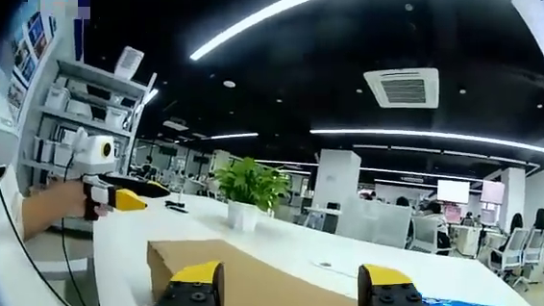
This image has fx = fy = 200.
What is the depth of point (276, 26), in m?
1.874
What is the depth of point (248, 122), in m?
4.893
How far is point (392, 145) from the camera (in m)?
4.665
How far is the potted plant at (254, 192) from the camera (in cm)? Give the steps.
True span ≈ 28.8 cm
Edges: (228, 200), (288, 183)
Apparent span = √((288 - 228)² + (200 - 183)²) = 62 px
Depth = focal length × true span / apparent span = 200 × 28.8 / 62 = 92.9 cm
